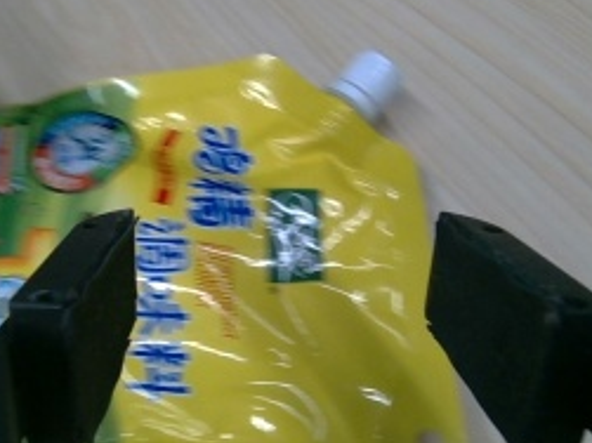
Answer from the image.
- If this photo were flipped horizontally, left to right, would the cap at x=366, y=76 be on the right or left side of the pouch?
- Left
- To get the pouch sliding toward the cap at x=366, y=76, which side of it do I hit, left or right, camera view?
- Left
